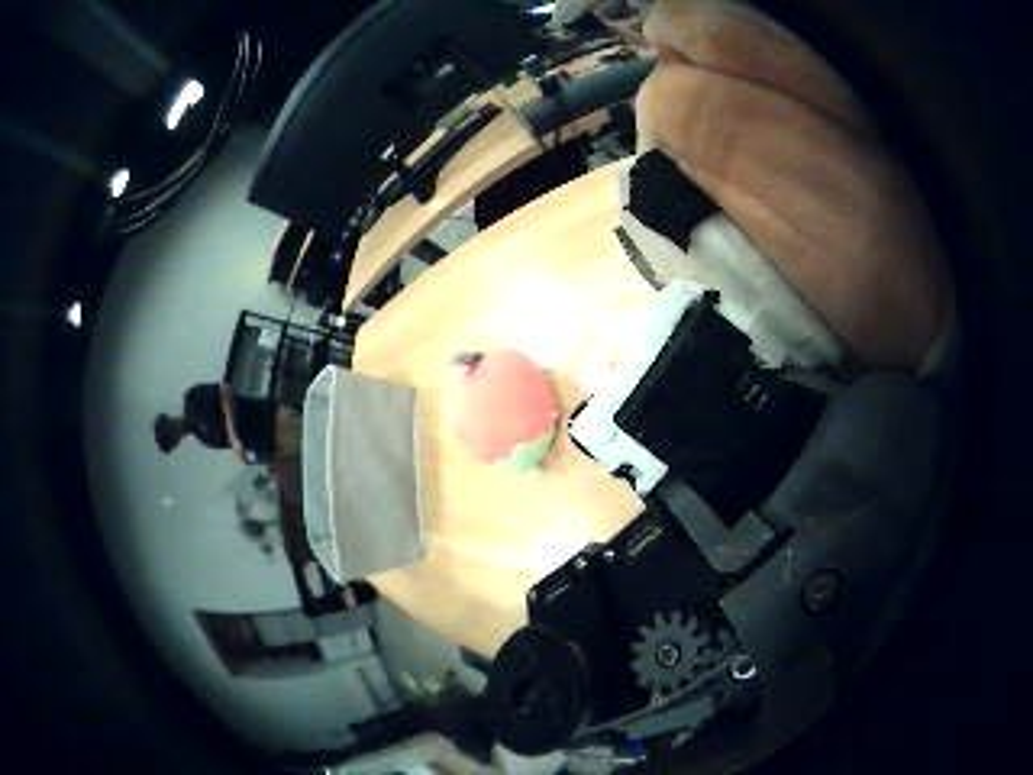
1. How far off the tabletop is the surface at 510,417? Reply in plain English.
It's 3.0 inches up.
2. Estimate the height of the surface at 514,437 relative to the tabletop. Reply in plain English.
It's 2.8 inches up.
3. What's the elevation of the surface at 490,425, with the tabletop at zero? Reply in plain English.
It's 3.3 inches up.
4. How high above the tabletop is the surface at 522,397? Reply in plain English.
It's 2.9 inches up.
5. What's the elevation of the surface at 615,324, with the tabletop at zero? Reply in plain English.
Its height is 0.0 inches.
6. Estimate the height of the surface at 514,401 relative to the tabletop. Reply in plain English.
It's 3.0 inches up.
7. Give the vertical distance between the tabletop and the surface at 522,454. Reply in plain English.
It's 2.3 inches up.
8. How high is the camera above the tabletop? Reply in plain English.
The camera is at 10.3 inches.
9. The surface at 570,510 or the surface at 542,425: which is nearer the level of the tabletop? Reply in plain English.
It's the surface at 570,510.
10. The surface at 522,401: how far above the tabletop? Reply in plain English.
Its height is 2.9 inches.
